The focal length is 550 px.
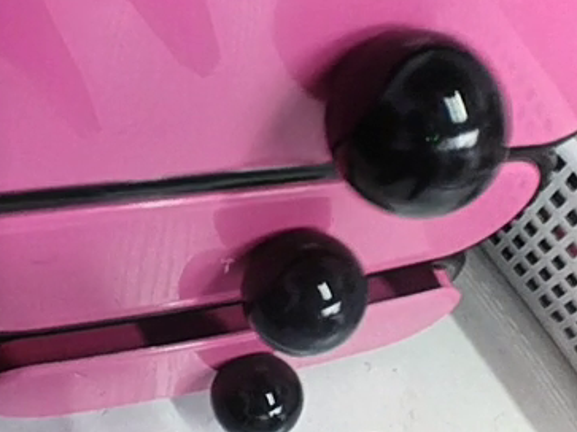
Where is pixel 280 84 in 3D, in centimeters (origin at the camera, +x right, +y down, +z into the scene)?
(-0.1, -2.0, 8.3)

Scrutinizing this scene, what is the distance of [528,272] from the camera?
0.25 meters

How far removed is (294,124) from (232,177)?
18mm

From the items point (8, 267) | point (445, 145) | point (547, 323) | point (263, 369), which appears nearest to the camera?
point (445, 145)

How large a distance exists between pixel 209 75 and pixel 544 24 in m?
0.07

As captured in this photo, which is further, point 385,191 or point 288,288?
point 288,288

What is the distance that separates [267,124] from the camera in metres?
0.09

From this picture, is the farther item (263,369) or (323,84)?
(263,369)

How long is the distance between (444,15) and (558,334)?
8.71 inches

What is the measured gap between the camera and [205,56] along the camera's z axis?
74 mm

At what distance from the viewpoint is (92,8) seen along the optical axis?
0.06 meters

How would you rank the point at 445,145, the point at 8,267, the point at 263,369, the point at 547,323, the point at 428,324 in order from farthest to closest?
the point at 547,323
the point at 428,324
the point at 263,369
the point at 8,267
the point at 445,145

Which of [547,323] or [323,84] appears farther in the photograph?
[547,323]

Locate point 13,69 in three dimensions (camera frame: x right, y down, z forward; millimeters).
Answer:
(-36, -19, 64)

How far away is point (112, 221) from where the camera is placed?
10.2cm

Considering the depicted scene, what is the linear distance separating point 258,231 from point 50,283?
0.05 metres

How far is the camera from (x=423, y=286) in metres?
0.18

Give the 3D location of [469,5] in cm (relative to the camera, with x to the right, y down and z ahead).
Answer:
(3.1, -3.5, 8.3)

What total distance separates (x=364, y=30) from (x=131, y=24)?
3.5 cm

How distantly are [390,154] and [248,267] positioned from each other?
6.0 cm

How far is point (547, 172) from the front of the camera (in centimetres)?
15.7

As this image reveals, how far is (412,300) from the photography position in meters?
0.19

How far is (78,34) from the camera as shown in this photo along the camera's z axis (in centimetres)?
6.3
